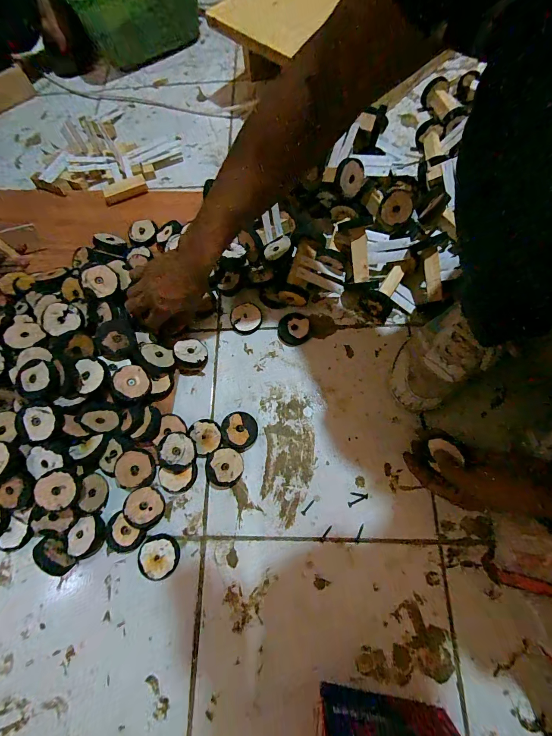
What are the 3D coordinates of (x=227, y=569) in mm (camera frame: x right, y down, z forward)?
(-61, 257, 413)

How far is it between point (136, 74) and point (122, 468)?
0.864m

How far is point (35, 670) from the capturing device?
1.258ft

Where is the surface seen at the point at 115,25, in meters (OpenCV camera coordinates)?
(-0.333, -0.711, 0.672)

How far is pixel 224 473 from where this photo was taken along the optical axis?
433 millimetres

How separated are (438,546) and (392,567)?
2.56 inches

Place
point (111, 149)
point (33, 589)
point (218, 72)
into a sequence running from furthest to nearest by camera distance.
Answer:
1. point (218, 72)
2. point (111, 149)
3. point (33, 589)

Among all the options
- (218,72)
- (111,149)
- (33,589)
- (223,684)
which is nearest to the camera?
(223,684)

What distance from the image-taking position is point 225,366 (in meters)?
0.501

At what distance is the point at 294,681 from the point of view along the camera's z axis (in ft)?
1.194

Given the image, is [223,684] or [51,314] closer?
[223,684]

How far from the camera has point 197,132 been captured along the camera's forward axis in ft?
2.164

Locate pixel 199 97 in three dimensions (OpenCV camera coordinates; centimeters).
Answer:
(-16.4, -58.2, 69.7)

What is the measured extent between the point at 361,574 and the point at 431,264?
42.6cm

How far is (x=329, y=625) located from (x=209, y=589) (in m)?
0.152

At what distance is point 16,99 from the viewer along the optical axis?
0.720m

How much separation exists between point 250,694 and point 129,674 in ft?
0.479

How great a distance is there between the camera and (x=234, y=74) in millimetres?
718

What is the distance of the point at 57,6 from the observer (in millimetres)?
673

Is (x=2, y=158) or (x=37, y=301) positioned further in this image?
(x=2, y=158)

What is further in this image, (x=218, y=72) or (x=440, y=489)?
(x=218, y=72)

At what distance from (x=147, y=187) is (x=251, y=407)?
462 mm

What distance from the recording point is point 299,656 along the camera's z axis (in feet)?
1.225
